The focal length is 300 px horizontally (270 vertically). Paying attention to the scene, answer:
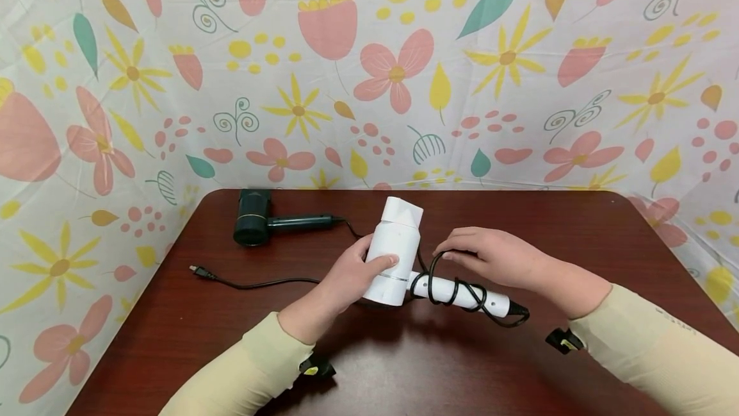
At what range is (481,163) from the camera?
677 mm

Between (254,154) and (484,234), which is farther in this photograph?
(254,154)

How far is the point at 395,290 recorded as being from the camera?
1.310 ft

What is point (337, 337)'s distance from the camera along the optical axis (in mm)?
497

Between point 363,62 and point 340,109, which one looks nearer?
point 363,62

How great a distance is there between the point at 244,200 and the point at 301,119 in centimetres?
23.3

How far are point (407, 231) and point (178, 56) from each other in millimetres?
505

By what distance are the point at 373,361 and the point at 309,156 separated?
467 millimetres

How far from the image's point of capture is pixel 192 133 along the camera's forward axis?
2.127ft

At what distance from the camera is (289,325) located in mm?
370

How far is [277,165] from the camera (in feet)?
2.308

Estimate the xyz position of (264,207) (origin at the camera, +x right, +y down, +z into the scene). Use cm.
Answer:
(-23.0, 0.0, 65.8)

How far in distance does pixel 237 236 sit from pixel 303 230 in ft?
0.444

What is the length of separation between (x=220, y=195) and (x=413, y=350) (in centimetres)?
61.1

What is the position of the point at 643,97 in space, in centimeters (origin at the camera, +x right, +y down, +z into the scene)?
(47.4, -21.1, 54.6)

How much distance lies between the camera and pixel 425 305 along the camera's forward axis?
1.732 feet

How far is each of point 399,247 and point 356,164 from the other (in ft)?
1.125

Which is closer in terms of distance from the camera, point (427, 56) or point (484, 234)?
point (484, 234)

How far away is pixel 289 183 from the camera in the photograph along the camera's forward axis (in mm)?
752

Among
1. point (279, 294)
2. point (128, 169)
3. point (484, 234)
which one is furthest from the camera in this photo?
point (279, 294)

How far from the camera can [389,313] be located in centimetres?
52.7

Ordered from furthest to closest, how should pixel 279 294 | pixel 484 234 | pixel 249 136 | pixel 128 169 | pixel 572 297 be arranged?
1. pixel 249 136
2. pixel 279 294
3. pixel 128 169
4. pixel 484 234
5. pixel 572 297

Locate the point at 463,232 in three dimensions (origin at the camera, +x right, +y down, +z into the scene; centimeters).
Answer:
(12.5, 3.7, 40.7)
